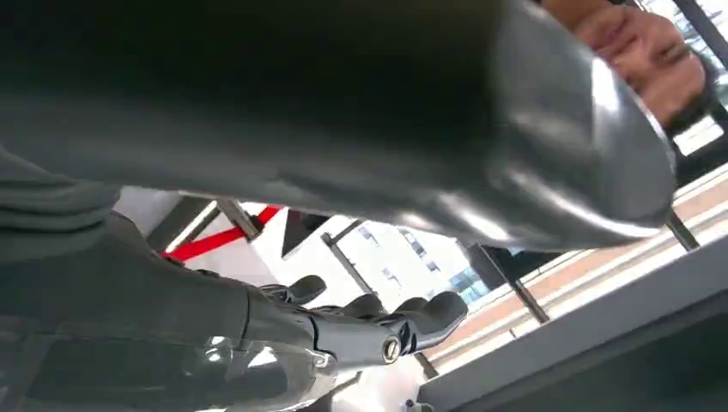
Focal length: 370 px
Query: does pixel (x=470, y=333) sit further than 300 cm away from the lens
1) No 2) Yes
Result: 2) Yes
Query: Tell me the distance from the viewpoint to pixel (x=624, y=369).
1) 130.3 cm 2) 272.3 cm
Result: 2) 272.3 cm
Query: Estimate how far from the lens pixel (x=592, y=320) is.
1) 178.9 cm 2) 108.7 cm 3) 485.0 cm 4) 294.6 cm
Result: 4) 294.6 cm
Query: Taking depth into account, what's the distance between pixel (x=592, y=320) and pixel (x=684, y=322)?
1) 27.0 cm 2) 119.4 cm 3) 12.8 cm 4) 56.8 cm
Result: 4) 56.8 cm
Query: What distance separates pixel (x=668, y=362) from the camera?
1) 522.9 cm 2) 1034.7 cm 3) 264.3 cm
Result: 3) 264.3 cm
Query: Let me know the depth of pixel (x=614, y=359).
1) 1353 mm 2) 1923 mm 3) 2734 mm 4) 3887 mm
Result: 3) 2734 mm
